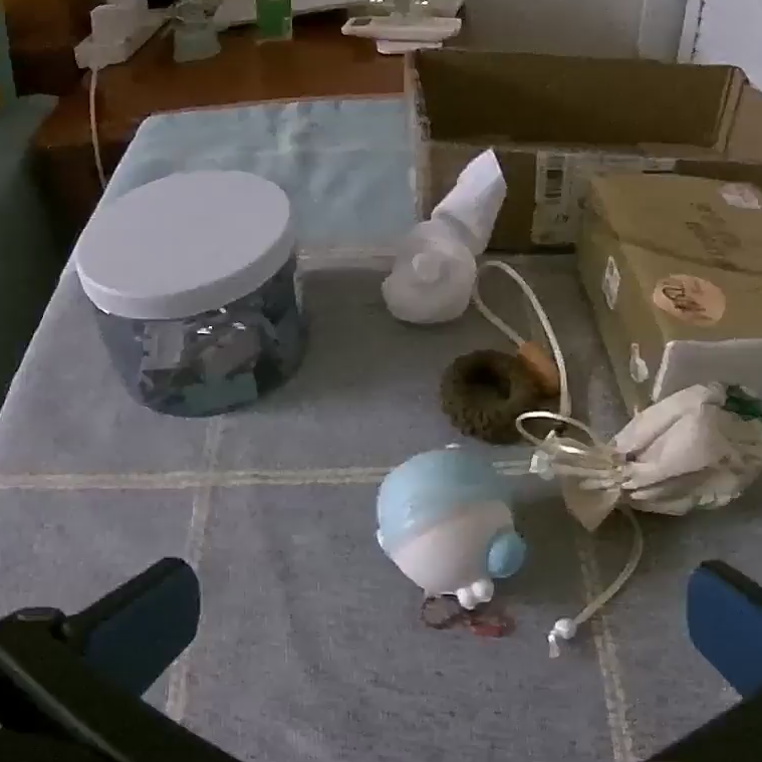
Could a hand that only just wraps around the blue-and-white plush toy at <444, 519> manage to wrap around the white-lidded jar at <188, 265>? no
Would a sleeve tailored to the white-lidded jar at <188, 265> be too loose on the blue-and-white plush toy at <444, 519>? yes
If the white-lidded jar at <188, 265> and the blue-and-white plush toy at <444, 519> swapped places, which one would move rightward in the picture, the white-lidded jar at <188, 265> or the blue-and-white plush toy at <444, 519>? the white-lidded jar
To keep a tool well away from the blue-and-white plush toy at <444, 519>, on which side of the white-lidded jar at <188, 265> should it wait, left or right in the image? left
